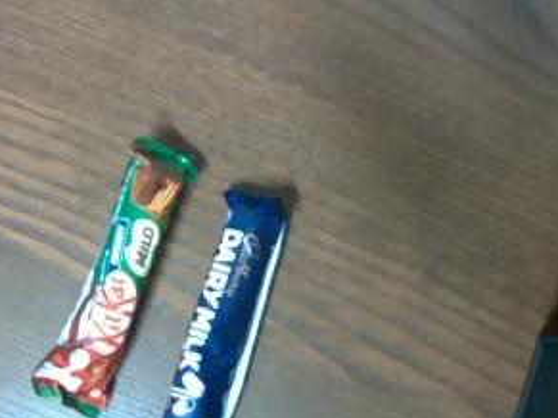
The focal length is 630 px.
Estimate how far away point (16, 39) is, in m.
0.338
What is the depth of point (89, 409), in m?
0.311
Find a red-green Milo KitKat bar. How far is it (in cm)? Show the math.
Position in the image: (75, 372)
Endpoints: (64, 401), (175, 151)
Size in pixels = sqrt((175 - 64)^2 + (401 - 151)^2) = 274 px
Physical size ≈ 13.6 cm
Depth = focal length * physical size / size in pixels = 630 * 13.6 / 274 = 31.3 cm
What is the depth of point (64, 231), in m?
0.330
